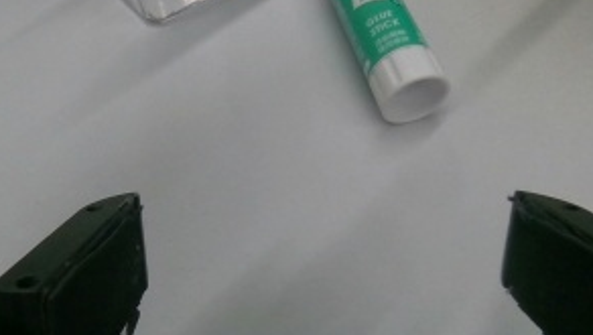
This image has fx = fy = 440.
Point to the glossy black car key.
This photo doesn't show any glossy black car key.
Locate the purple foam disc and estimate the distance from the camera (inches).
I can't tell, because I don't see any purple foam disc.
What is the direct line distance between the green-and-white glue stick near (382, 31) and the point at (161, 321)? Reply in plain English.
5 inches
